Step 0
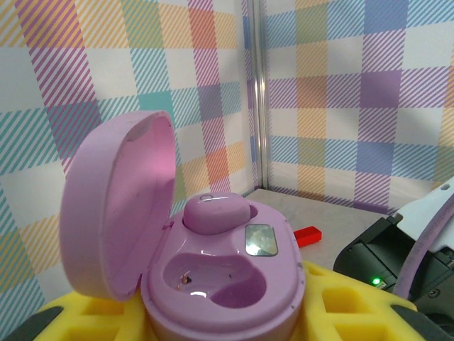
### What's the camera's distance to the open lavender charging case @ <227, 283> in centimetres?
around 6.6 cm

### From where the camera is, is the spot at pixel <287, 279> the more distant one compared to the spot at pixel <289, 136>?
no

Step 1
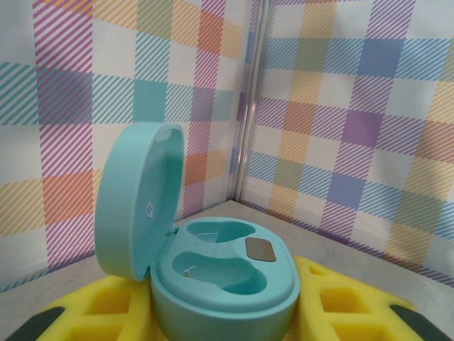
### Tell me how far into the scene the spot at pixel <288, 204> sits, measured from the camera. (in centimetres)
around 88.9 cm

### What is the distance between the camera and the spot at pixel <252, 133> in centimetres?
around 91.8 cm

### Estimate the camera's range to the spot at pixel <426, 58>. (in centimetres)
around 63.2 cm

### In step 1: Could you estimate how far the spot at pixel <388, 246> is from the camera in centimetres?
around 73.4 cm

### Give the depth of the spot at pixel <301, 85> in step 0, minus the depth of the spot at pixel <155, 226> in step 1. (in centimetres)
71.8 cm

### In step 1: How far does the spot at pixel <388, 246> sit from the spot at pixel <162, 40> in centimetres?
around 75.6 cm

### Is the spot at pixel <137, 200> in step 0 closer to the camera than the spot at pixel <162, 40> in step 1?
yes

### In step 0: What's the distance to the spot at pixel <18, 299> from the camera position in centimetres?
around 44.3 cm

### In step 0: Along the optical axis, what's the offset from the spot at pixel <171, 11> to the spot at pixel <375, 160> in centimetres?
around 13.9 cm

